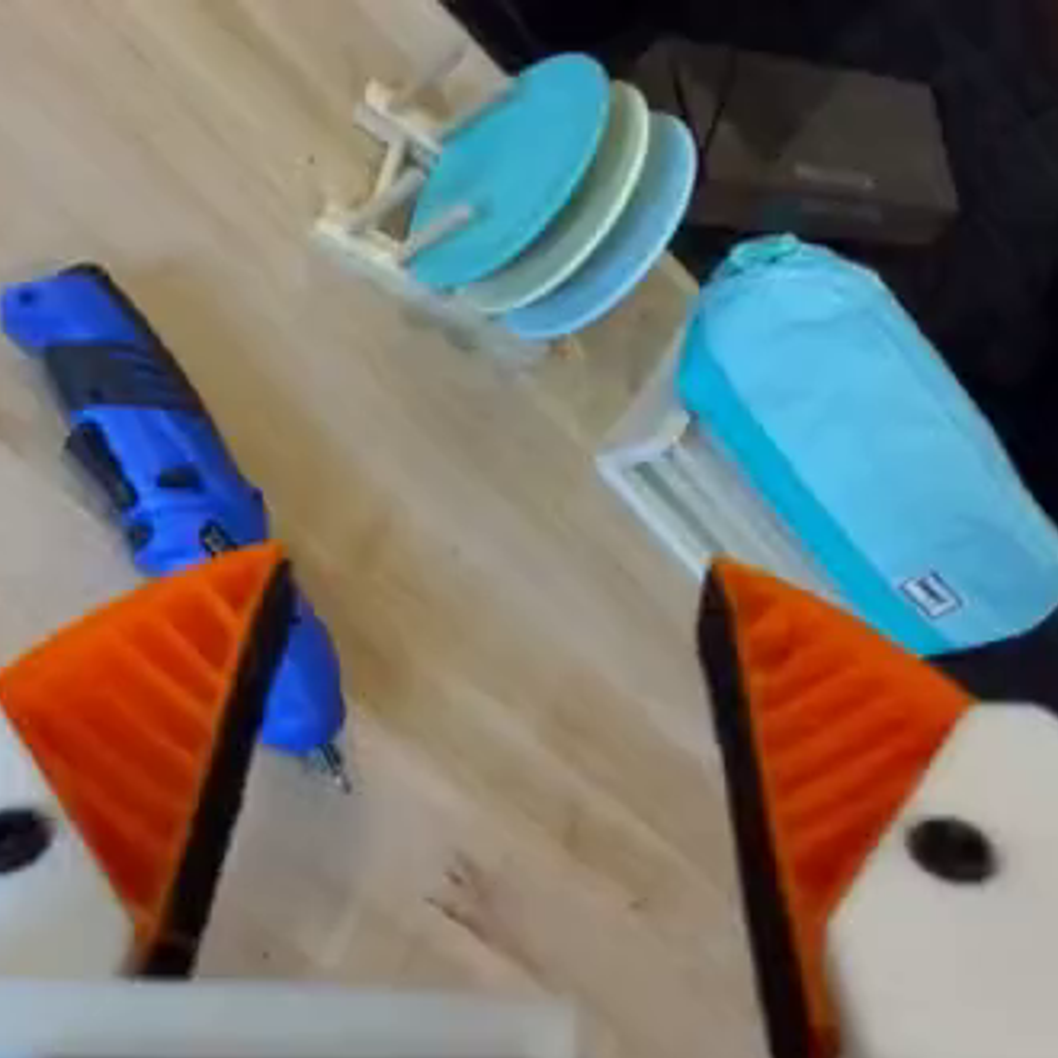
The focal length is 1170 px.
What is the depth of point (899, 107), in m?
2.011
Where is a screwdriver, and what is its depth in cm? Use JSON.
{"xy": [161, 482], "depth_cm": 43.3}
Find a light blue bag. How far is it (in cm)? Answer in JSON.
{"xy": [860, 453], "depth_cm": 53.4}
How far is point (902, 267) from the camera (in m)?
2.201
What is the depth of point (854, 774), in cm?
13.4
